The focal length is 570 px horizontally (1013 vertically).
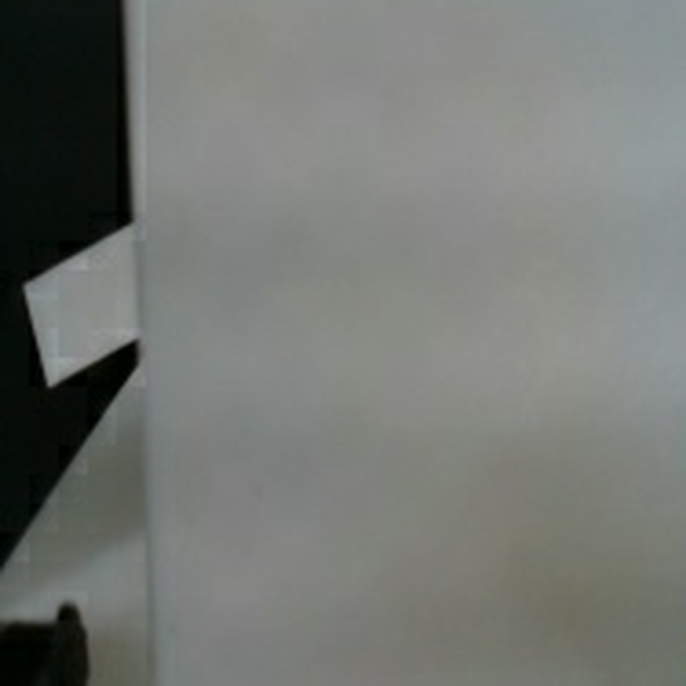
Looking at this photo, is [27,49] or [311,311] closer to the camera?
[311,311]

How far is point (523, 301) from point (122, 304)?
156mm

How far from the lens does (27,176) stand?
0.675 feet

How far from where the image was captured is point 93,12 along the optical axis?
201mm

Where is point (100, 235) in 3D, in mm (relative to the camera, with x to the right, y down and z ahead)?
(-89, -22, 209)

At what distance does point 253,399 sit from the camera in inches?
2.23

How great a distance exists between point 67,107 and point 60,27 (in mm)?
15

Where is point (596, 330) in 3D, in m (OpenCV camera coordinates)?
(0.025, -0.001, 0.057)

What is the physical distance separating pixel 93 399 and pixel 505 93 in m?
0.198

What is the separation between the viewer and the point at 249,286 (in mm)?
55

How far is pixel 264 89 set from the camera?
0.174 ft

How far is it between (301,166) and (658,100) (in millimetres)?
34

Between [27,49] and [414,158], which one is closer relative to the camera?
[414,158]

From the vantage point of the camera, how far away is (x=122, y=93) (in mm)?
205

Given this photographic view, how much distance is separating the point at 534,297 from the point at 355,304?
0.017 m

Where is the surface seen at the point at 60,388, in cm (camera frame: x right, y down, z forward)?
(-10.7, 1.0, 21.5)

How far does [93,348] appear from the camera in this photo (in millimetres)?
186

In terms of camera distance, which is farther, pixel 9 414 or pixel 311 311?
pixel 9 414

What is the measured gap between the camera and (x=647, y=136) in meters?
0.055

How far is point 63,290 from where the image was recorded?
0.183 m
